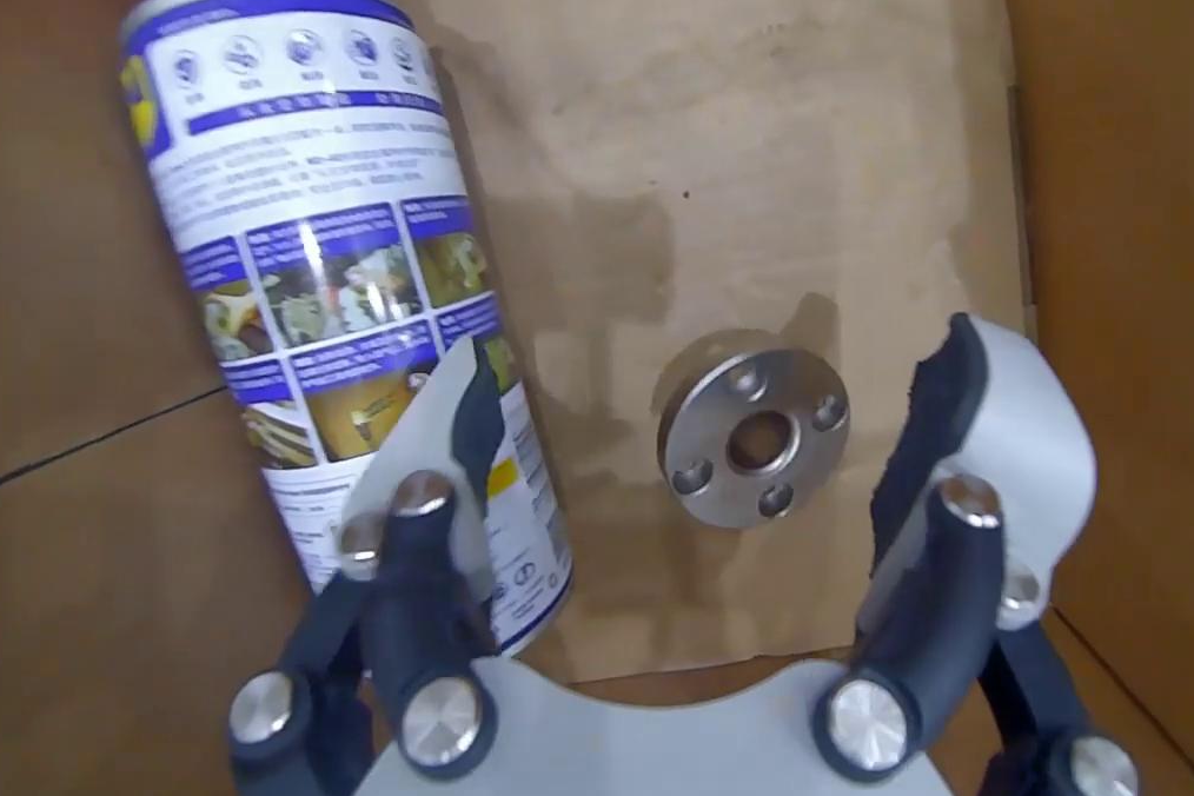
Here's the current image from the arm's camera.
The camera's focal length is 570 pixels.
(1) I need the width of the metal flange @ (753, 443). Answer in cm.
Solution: 5.6
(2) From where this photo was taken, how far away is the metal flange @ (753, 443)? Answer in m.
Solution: 0.160
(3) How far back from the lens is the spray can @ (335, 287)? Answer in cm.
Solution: 11.2
